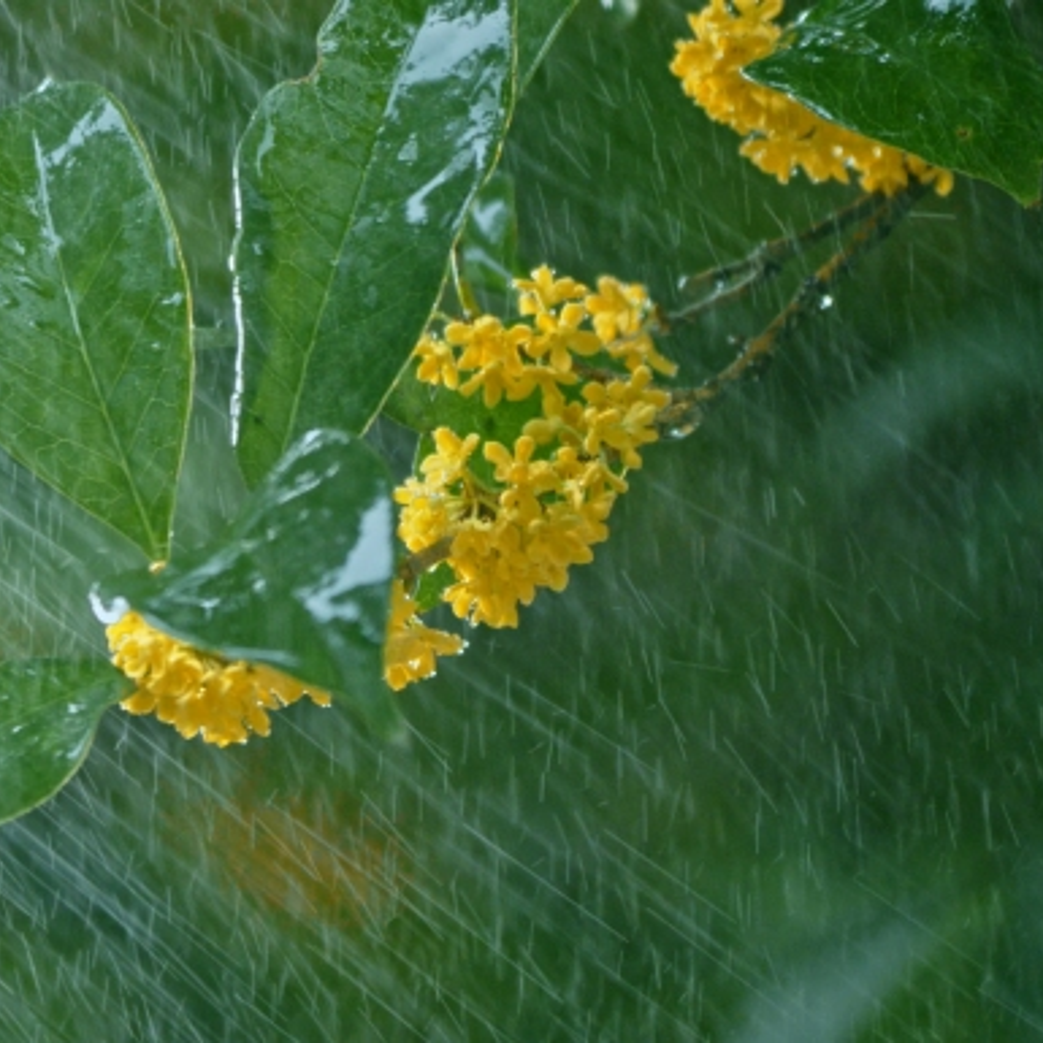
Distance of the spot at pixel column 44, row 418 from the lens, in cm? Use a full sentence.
The spot at pixel column 44, row 418 is at a depth of 36.2cm.
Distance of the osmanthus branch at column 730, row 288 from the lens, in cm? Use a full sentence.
The osmanthus branch at column 730, row 288 is at a depth of 47.2cm.
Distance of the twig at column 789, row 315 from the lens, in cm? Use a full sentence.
The twig at column 789, row 315 is at a depth of 44.7cm.
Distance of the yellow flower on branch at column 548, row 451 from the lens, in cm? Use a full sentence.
The yellow flower on branch at column 548, row 451 is at a depth of 40.0cm.
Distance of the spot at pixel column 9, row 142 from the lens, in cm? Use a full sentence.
The spot at pixel column 9, row 142 is at a depth of 36.4cm.
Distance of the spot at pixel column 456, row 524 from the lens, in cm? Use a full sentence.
The spot at pixel column 456, row 524 is at a depth of 38.9cm.
